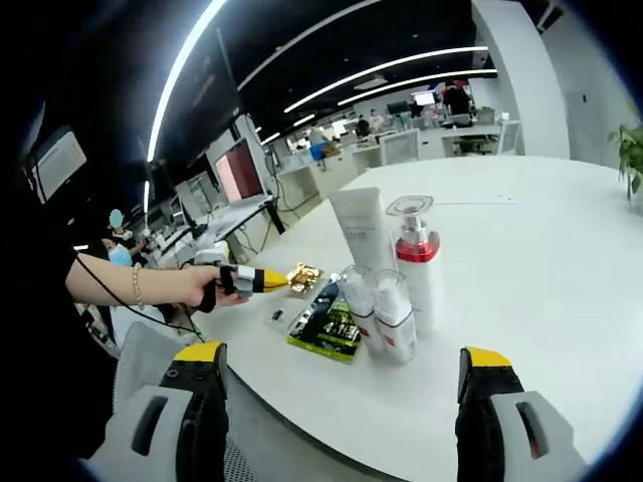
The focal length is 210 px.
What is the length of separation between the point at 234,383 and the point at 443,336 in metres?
0.317

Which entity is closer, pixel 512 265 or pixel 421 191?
pixel 512 265

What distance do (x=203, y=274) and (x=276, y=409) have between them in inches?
9.82

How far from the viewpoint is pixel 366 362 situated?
0.236 metres

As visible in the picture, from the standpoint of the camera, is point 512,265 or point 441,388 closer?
point 441,388

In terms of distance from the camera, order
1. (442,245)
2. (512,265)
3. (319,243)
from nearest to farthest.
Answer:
(512,265) → (442,245) → (319,243)

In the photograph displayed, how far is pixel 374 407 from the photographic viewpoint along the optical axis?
18.0 cm

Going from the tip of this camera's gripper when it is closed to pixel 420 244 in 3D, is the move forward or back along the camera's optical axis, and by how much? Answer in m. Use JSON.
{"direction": "forward", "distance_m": 0.048}

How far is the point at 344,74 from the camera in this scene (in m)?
3.588

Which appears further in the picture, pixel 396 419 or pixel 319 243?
pixel 319 243

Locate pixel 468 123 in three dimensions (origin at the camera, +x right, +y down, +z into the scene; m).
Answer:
(1.967, -1.871, 2.230)

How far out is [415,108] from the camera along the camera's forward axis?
12.966ft

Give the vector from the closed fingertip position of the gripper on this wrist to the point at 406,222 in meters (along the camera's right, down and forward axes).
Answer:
(0.051, -0.080, 0.047)

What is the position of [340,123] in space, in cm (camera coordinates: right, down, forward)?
(15.0, -337.1, 488.6)

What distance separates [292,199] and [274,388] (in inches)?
148.59

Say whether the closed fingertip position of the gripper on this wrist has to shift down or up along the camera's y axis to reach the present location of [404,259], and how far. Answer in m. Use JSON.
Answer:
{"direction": "up", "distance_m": 0.047}

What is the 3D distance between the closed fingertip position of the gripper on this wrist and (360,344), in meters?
0.154

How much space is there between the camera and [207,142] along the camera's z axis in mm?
616

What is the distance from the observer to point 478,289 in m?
0.256

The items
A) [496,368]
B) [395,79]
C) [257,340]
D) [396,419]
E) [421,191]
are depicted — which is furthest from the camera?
[395,79]

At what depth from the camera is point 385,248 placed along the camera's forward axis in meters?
0.194

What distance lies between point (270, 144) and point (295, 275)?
17.896 feet

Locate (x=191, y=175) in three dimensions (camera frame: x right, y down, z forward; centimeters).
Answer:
(-360.2, -190.0, 421.6)

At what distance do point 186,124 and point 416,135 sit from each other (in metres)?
1.815

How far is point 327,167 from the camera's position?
9.177 ft

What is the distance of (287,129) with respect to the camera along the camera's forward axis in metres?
4.772
